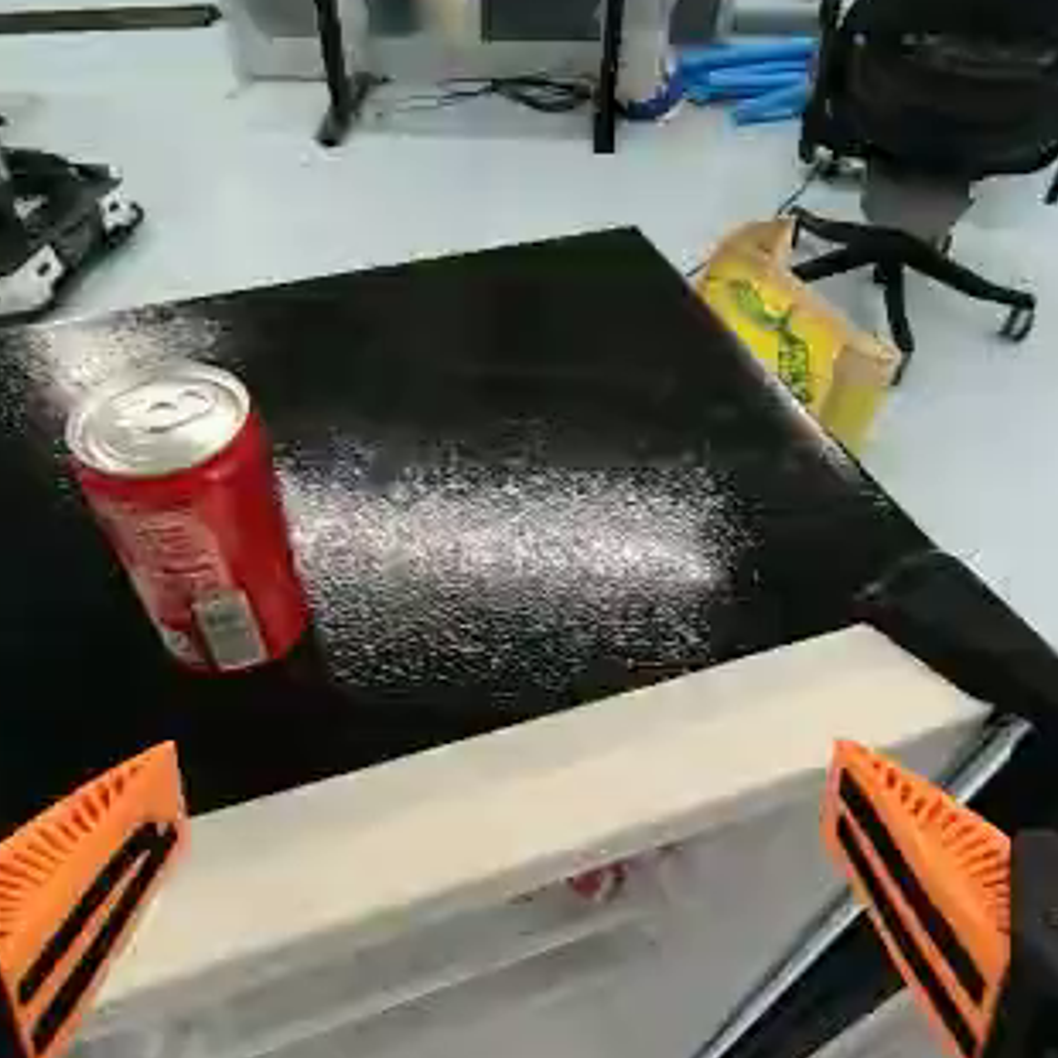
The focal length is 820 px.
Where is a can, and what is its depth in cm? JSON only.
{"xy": [196, 517], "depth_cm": 24.7}
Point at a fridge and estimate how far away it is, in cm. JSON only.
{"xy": [401, 360], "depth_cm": 44.5}
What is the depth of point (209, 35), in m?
3.311
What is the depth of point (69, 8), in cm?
352.3
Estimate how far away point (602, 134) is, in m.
2.526
